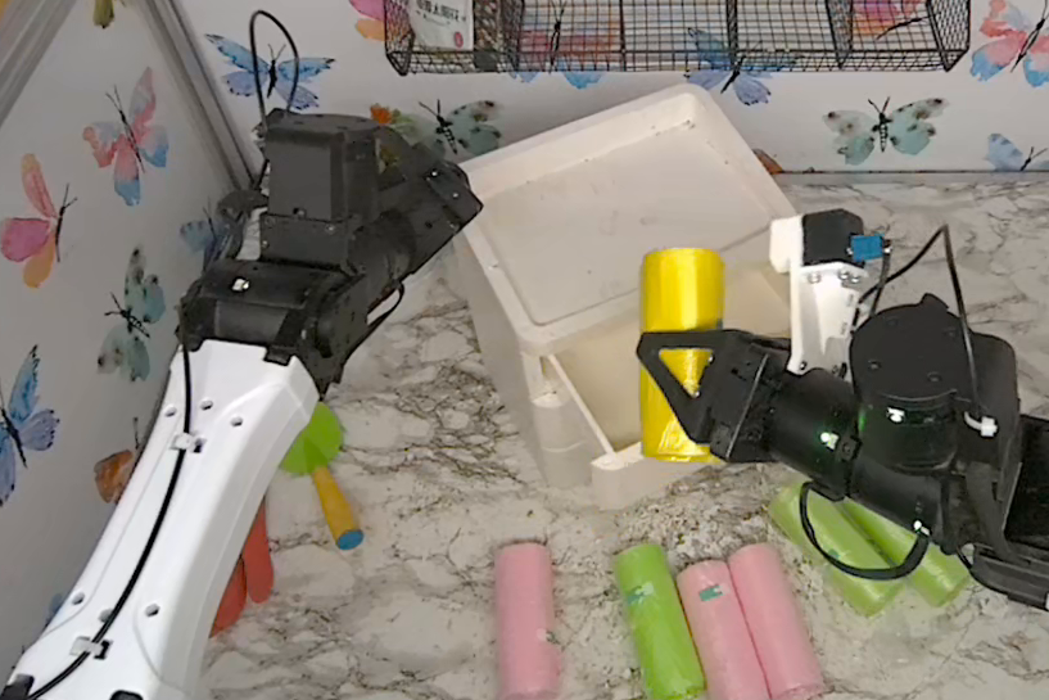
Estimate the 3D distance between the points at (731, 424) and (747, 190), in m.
0.413
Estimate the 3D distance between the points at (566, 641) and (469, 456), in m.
0.217
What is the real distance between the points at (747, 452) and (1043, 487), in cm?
15.3
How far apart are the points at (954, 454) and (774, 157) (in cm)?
85.5
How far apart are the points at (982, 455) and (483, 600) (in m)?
0.596
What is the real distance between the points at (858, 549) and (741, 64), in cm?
56.8
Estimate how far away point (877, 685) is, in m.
0.846
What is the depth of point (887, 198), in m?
1.225
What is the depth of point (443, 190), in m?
0.702
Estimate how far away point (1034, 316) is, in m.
1.099
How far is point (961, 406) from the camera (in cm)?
41.0
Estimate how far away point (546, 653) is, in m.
0.828
